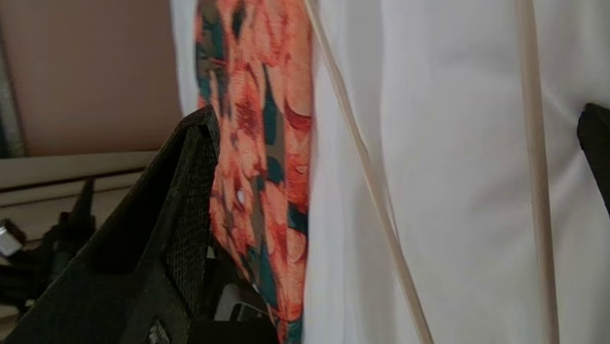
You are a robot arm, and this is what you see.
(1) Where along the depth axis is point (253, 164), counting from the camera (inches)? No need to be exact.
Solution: The camera sees point (253, 164) at a depth of 16 inches.
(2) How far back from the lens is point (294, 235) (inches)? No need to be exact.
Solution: The z-distance from the camera to point (294, 235) is 12 inches.
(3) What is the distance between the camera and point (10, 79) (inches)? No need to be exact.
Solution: The photo places point (10, 79) at a depth of 58 inches.
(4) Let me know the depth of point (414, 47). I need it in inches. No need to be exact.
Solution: The camera sees point (414, 47) at a depth of 6 inches.
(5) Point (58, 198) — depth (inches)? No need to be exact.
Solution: Seen from the camera, point (58, 198) lies at a depth of 59 inches.
